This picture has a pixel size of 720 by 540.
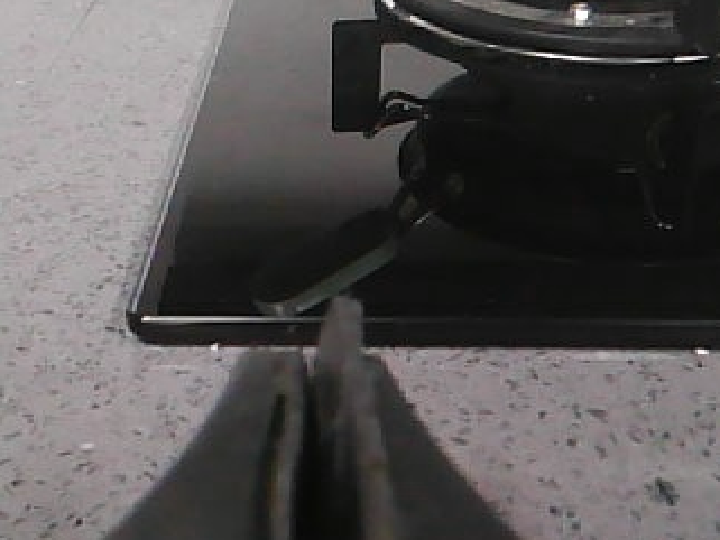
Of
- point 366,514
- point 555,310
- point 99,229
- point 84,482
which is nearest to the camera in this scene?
point 366,514

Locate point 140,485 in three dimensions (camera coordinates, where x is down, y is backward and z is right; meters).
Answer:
(0.040, -0.209, -0.041)

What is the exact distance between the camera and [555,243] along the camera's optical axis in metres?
0.28

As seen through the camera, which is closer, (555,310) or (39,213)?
(555,310)

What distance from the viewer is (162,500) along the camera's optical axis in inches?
3.46

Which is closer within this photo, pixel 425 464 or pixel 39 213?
pixel 425 464

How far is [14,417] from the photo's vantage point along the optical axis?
0.23m

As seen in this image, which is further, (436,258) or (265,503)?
(436,258)

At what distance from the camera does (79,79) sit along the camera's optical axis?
0.38 meters

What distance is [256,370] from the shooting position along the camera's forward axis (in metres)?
0.12

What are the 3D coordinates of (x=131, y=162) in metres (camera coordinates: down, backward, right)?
(-0.032, -0.325, -0.068)

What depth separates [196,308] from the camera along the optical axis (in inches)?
10.07

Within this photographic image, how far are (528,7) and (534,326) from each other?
0.18m

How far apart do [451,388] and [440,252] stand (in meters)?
0.05

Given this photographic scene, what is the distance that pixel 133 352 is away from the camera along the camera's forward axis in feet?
0.80

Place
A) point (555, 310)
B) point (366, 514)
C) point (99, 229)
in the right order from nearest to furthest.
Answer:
point (366, 514) → point (555, 310) → point (99, 229)

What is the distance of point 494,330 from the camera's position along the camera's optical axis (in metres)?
0.25

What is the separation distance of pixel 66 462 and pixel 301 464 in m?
0.12

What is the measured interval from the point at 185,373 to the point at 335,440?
0.14m

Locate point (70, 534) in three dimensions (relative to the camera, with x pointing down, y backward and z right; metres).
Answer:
(0.047, -0.198, -0.051)

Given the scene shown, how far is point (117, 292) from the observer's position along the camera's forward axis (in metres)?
0.27

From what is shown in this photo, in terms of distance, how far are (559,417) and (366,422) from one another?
131mm
